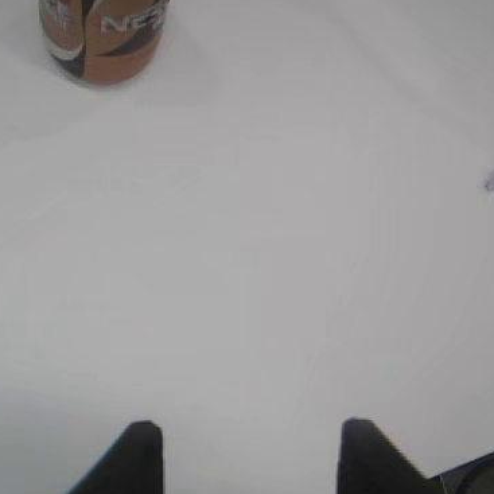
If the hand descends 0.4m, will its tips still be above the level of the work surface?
no
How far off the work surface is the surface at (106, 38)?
0.048m
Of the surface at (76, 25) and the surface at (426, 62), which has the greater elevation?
the surface at (76, 25)
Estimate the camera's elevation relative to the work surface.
0.324m
